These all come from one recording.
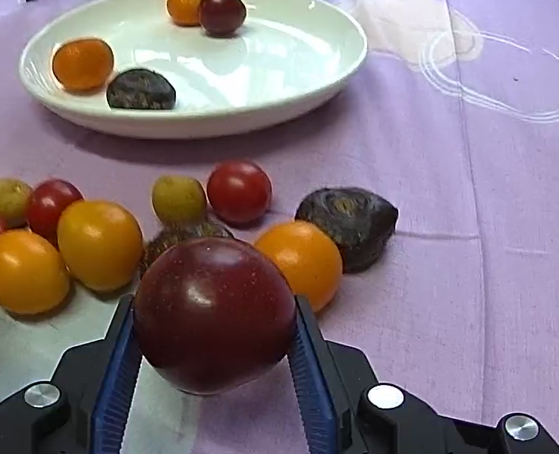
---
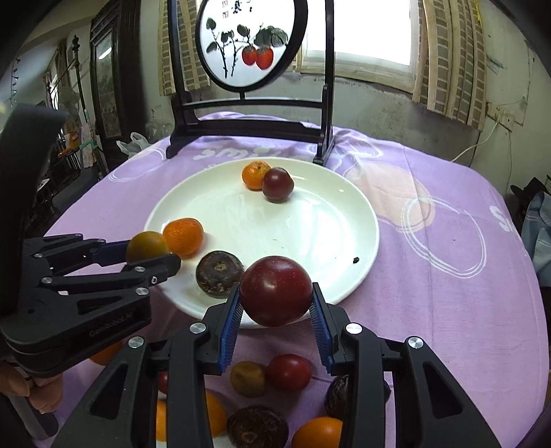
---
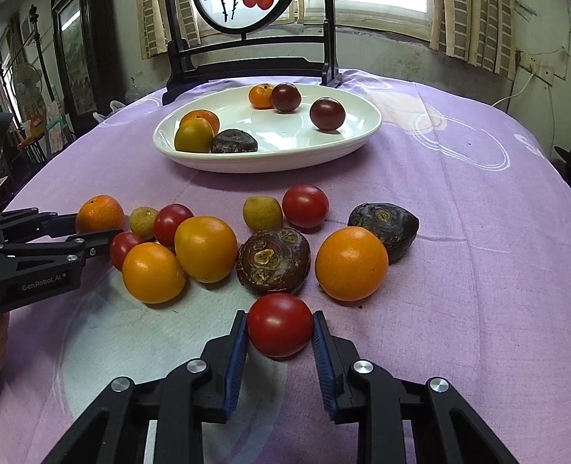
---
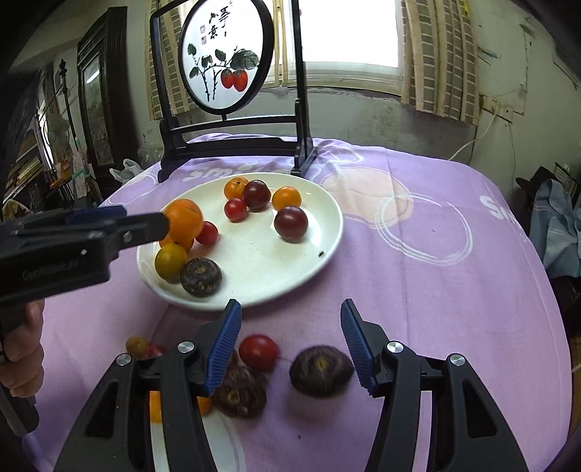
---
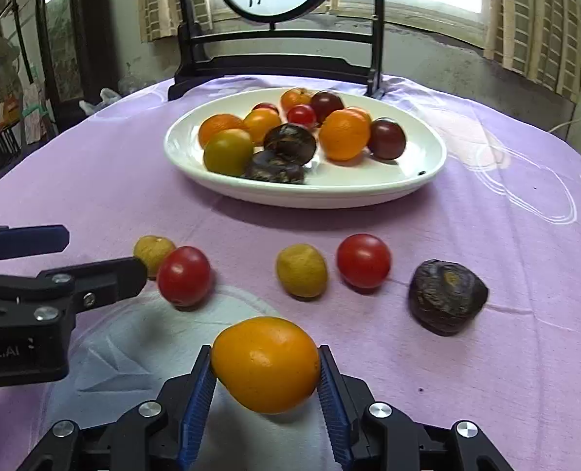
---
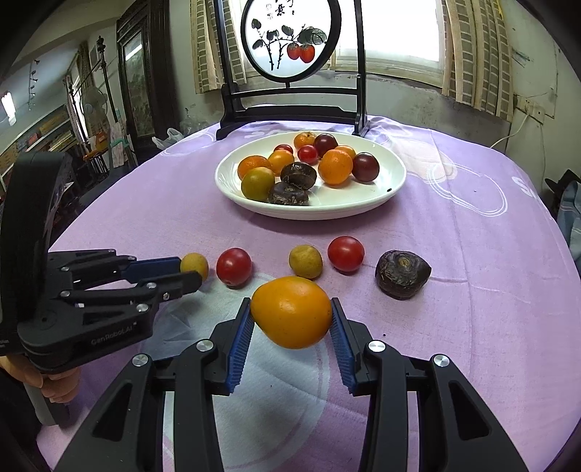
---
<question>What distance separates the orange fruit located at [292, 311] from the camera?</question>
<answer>10 cm</answer>
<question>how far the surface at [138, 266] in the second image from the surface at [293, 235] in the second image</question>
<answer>16 cm</answer>
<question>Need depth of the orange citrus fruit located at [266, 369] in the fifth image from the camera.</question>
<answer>9 cm</answer>
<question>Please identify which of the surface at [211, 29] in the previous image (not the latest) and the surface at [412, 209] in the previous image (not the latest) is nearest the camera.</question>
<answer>the surface at [412, 209] in the previous image (not the latest)</answer>
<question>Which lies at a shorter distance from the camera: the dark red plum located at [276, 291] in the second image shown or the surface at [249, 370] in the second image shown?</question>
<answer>the dark red plum located at [276, 291] in the second image shown</answer>
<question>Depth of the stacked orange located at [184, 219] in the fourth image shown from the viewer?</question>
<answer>21 cm</answer>
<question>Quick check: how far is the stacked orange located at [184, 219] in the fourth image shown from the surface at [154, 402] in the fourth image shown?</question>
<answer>17 cm</answer>
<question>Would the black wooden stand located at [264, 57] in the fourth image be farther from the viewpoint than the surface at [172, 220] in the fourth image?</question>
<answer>yes</answer>
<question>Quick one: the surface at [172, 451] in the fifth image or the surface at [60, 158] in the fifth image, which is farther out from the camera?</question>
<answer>the surface at [60, 158] in the fifth image</answer>
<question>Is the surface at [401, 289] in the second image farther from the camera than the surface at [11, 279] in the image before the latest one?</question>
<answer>yes</answer>
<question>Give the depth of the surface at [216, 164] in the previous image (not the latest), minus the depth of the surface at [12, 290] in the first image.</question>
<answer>5 cm</answer>
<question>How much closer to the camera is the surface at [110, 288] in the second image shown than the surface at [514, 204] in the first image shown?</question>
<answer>16 cm</answer>
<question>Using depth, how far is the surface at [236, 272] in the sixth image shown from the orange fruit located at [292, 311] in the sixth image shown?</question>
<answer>9 cm</answer>
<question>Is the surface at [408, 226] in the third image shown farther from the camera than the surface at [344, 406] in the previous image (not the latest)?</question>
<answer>yes</answer>
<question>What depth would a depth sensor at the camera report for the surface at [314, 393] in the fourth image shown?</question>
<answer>13 cm</answer>
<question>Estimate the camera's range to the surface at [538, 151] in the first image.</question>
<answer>27 cm</answer>
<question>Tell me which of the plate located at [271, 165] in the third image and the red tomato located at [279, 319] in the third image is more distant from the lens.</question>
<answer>the plate</answer>
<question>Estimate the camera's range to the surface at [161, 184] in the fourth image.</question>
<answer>44 cm</answer>
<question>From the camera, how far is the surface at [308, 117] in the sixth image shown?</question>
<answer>45 cm</answer>
